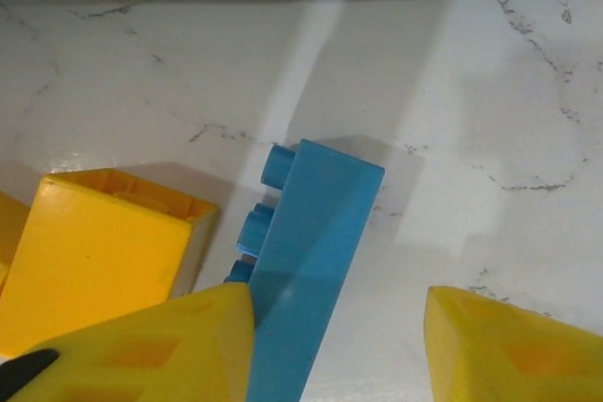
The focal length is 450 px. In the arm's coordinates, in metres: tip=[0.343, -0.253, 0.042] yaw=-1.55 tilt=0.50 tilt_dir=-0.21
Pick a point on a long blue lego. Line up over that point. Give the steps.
Long blue lego: pixel (311, 263)
Spot straight below the gripper: (338, 306)
Offset right in the image ≈ -0.006 m
Offset up in the image ≈ 0.010 m
Image right, in the arm's axes = (cos(yaw), sin(yaw)) = (cos(-1.55), sin(-1.55)) = (0.021, -1.000)
Image up, in the arm's axes = (-sin(yaw), cos(yaw)) = (1.000, 0.021)
Move = offset right * image right + offset up * image up = -0.006 * (0.021, -1.000) + 0.010 * (1.000, 0.021) = (0.010, 0.006) m
Goal = tip + move = (0.343, -0.253) + (0.010, 0.006) = (0.353, -0.247) m
Length of the move = sqrt(0.010^2 + 0.006^2) = 0.012 m
Lined up before the move (within 0.02 m)? 0.012 < 0.02, so yes
